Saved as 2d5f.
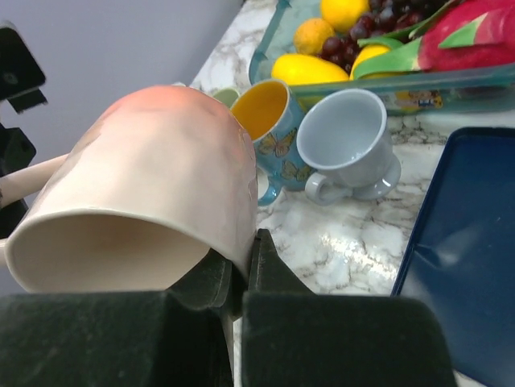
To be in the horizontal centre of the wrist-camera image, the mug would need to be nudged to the left.
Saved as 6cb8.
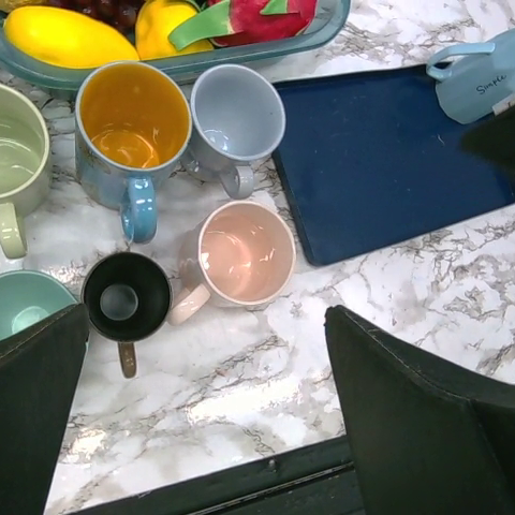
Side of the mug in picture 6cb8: left.
